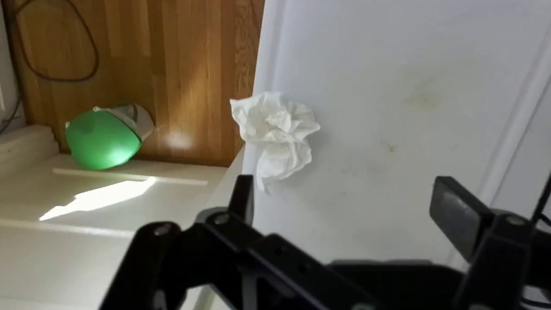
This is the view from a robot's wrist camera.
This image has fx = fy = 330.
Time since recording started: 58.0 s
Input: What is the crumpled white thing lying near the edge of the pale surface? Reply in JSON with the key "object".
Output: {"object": "crumpled tissue or paper towel"}
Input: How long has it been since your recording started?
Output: It has been 58.0 s since the recording started.
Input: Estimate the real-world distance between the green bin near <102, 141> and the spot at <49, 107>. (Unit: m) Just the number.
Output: 0.496
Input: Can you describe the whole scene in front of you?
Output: I'm looking at a pale, slightly stained surface with a crumpled white tissue or paper towel near its edge. Beyond it there is a wooden floor with a green and white object and a dark cable on it, next to a pale area with a bright patch of light. Dark gripper parts are visible along the bottom and right of the view.
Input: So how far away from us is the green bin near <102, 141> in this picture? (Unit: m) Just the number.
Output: 1.256
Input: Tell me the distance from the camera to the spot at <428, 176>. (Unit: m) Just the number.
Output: 0.370
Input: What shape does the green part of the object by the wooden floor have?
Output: It looks rounded.
